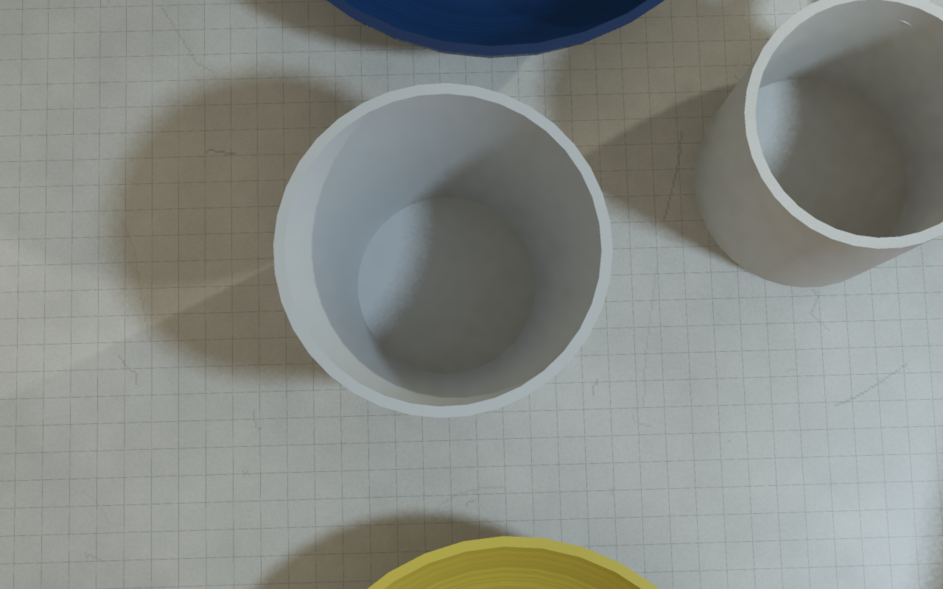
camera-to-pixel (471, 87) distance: 14.0 inches
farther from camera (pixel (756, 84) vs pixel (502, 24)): pixel (502, 24)
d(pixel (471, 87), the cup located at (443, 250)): 3.2 inches
